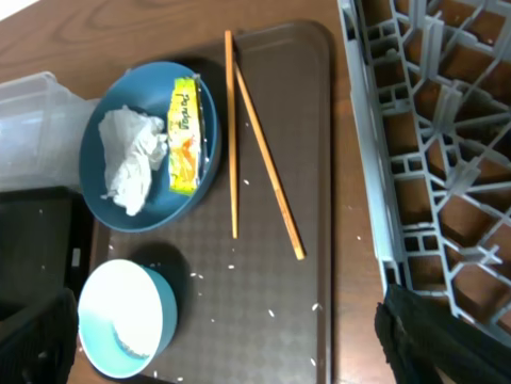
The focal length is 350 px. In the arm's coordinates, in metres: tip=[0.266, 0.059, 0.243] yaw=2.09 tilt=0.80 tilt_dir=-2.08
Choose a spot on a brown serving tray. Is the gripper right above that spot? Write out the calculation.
Brown serving tray: pixel (238, 346)
Where the gripper would land: (353, 286)
Offset right in the image ≈ -0.114 m
Offset up in the image ≈ -0.060 m
Image right, in the arm's axes = (cos(yaw), sin(yaw)) = (cos(2.09), sin(2.09)) = (-0.496, 0.868)
Image up, in the arm's axes = (-sin(yaw), cos(yaw)) = (-0.868, -0.496)
Move = offset right * image right + offset up * image up = -0.114 * (-0.496, 0.868) + (-0.060) * (-0.868, -0.496) = (0.109, -0.069) m
Goal = tip + move = (0.266, 0.059) + (0.109, -0.069) = (0.375, -0.010) m
Length of the move = sqrt(0.109^2 + (-0.069)^2) = 0.129 m
Lined up (within 0.02 m)? 0.129 >= 0.02, so no
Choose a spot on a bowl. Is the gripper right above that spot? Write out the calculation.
Bowl: pixel (142, 91)
Where the gripper would land: (353, 286)
Offset right in the image ≈ -0.234 m
Offset up in the image ≈ 0.236 m
Image right, in the arm's axes = (cos(yaw), sin(yaw)) = (cos(2.09), sin(2.09)) = (-0.496, 0.868)
Image up, in the arm's axes = (-sin(yaw), cos(yaw)) = (-0.868, -0.496)
Move = offset right * image right + offset up * image up = -0.234 * (-0.496, 0.868) + 0.236 * (-0.868, -0.496) = (-0.089, -0.320) m
Goal = tip + move = (0.266, 0.059) + (-0.089, -0.320) = (0.177, -0.261) m
Length of the move = sqrt((-0.089)^2 + (-0.320)^2) = 0.332 m
Lined up (within 0.02 m)? 0.332 >= 0.02, so no
